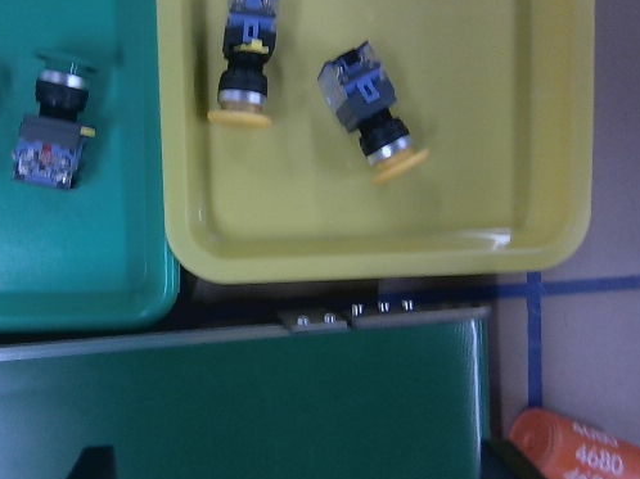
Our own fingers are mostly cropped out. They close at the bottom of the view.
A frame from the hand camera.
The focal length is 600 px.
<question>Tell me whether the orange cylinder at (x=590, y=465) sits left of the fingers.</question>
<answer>no</answer>
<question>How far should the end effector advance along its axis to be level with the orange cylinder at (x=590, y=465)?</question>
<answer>20.5 cm</answer>
